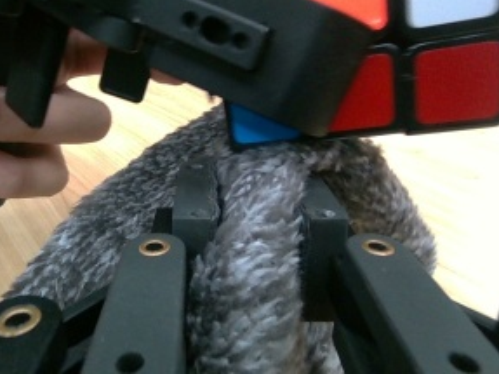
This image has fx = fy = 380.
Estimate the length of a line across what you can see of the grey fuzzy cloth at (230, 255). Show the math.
Actual size ≈ 4.4 cm
Endpoints: (193, 350), (275, 145)
Apparent size = √((275 − 193)² + (350 − 145)²) = 221 px
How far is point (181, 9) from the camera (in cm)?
6.7
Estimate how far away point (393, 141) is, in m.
0.308
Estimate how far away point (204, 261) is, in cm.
7.3
